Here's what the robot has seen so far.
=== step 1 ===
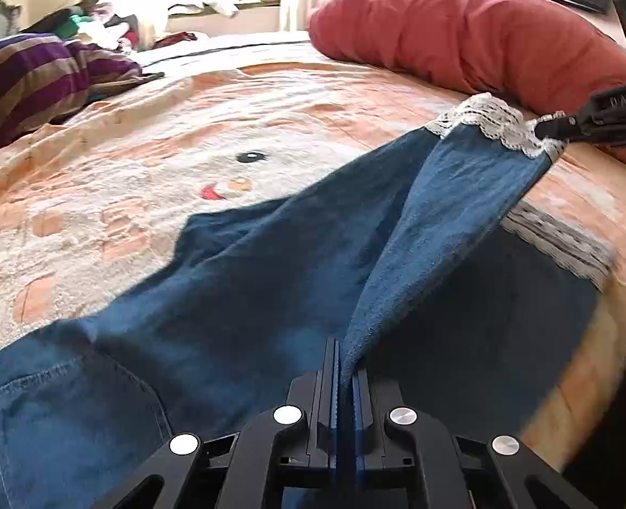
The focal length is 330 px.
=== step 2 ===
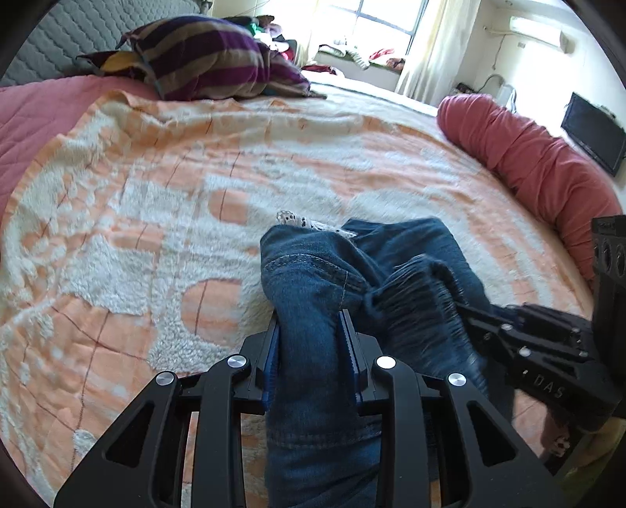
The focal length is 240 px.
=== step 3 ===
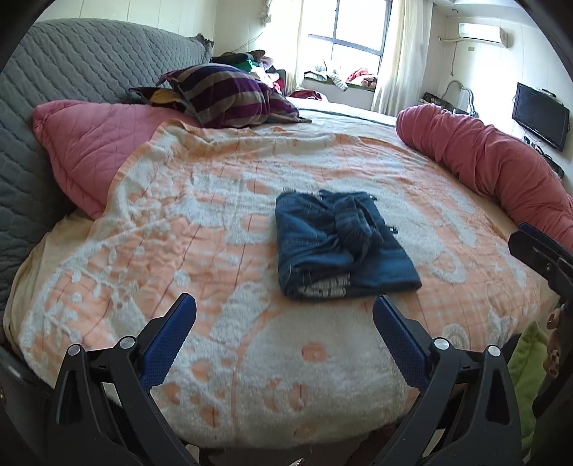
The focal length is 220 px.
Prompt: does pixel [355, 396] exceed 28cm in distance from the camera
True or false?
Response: false

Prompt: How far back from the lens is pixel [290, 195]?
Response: 35.0cm

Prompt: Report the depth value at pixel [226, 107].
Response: 60.9cm

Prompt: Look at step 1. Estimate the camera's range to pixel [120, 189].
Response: 31.7cm

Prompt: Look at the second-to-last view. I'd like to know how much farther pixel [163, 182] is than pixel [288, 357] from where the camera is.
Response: 14.9cm

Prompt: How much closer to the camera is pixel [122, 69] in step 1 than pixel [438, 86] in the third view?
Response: 149.7cm

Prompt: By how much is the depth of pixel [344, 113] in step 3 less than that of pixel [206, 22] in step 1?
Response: 87.7cm

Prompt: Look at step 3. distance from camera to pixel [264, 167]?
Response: 51.3cm

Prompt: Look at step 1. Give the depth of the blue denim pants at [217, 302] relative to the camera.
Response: 17.0cm

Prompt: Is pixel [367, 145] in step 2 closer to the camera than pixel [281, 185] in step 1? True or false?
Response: false

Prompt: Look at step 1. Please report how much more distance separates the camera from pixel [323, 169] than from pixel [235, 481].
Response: 27.7cm

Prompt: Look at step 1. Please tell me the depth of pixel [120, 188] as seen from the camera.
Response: 31.7cm

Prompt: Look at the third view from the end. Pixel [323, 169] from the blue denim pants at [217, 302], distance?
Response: 20.7cm

